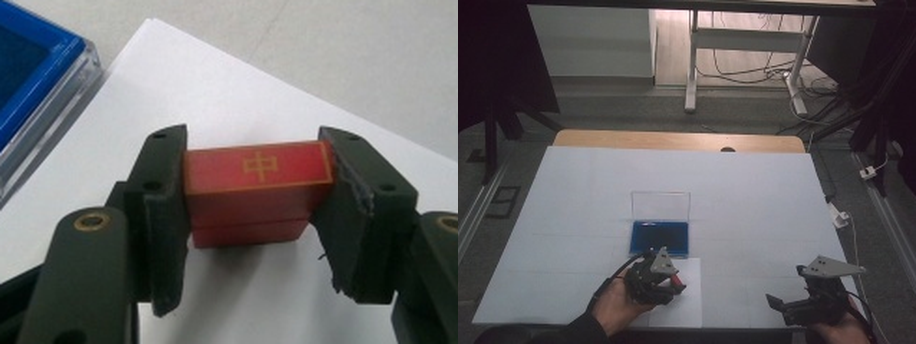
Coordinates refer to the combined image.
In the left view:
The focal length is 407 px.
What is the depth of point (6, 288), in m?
0.072
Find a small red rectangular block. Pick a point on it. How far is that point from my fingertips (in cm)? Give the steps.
Where the fingertips would meet: pixel (242, 182), depth ~ 10.8 cm
Small red rectangular block: pixel (259, 189), depth ~ 9.2 cm
Forward = object depth - fingertip depth = 9.2 - 10.8 = -1.6 cm
Right of the fingertips ~ 0.3 cm
Down from the fingertips ~ 0.2 cm
Distance = sqrt(forward**2 + right**2 + down**2) = sqrt((-1.6)**2 + 0.3**2 + 0.2**2) = 1.6 cm
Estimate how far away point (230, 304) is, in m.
0.120
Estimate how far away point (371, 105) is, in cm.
14.5
